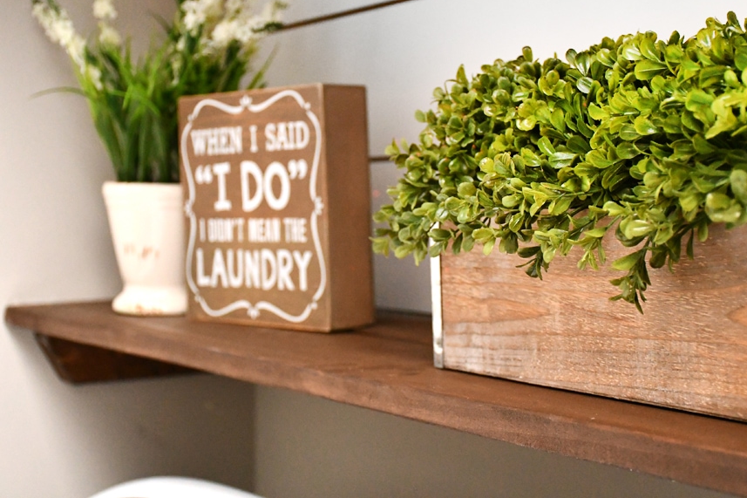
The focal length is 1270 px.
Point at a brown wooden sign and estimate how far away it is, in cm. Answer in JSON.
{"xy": [278, 207], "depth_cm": 94.8}
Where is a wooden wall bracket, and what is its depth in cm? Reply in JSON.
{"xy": [99, 363], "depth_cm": 112.7}
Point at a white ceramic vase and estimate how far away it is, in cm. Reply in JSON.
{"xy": [148, 246], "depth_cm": 104.2}
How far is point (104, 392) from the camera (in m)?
1.145
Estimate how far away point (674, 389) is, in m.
0.688
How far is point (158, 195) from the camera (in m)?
1.040
